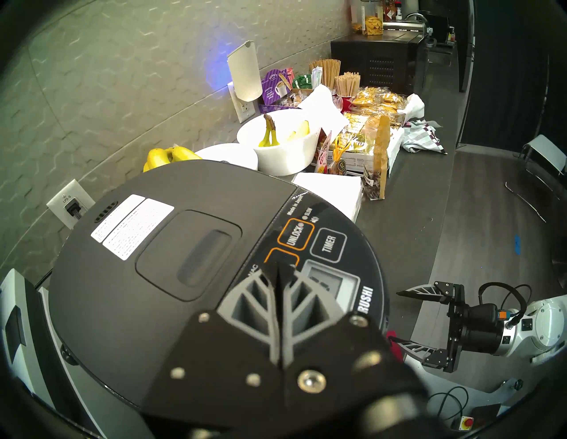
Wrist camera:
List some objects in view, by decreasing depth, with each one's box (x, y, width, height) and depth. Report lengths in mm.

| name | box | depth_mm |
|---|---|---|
| wooden stir stick bundle | [335, 72, 25, 25] | 833 |
| wooden stir stick bundle | [309, 59, 32, 31] | 816 |
| black toaster oven | [331, 22, 97, 73] | 718 |
| brown snack bag | [329, 137, 19, 38] | 618 |
| yellow banana | [287, 120, 23, 21] | 599 |
| brown snack bag | [363, 114, 27, 86] | 531 |
| white bowl | [237, 109, 84, 67] | 517 |
| white bowl | [196, 143, 62, 27] | 486 |
| yellow banana | [171, 146, 30, 16] | 417 |
| yellow banana | [147, 148, 23, 21] | 393 |

